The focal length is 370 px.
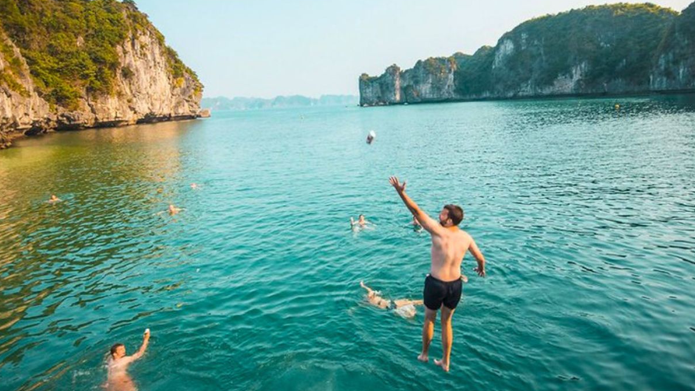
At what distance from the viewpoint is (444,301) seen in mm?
7303

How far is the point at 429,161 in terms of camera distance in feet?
125

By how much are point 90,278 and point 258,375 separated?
32.5ft

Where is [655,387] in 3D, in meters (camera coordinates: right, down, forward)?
(6.31, 3.92, 7.42)

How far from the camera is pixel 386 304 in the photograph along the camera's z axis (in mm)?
11498

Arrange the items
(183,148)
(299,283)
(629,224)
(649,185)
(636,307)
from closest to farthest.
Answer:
(636,307) < (299,283) < (629,224) < (649,185) < (183,148)

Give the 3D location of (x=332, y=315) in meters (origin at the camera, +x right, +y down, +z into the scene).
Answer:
(-0.43, 3.58, 11.19)

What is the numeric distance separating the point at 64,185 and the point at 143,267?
21686 mm

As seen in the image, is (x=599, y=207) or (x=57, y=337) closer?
(x=57, y=337)

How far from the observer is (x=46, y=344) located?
10531mm

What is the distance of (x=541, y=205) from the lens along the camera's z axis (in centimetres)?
2053

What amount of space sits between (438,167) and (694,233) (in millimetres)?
20887

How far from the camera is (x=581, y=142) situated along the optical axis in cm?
4109

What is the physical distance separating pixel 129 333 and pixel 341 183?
69.4 feet

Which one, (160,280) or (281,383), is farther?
(160,280)

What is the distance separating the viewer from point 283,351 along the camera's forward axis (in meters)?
9.53

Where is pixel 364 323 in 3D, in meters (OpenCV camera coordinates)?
(0.50, 3.64, 10.58)

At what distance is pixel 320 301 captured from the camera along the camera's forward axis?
1210cm

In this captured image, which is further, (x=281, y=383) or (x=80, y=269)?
(x=80, y=269)

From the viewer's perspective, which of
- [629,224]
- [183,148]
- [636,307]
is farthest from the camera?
[183,148]

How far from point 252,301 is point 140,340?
3.21 meters

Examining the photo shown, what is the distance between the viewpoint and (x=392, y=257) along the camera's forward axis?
49.8 ft

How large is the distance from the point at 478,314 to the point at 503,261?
4.17 metres
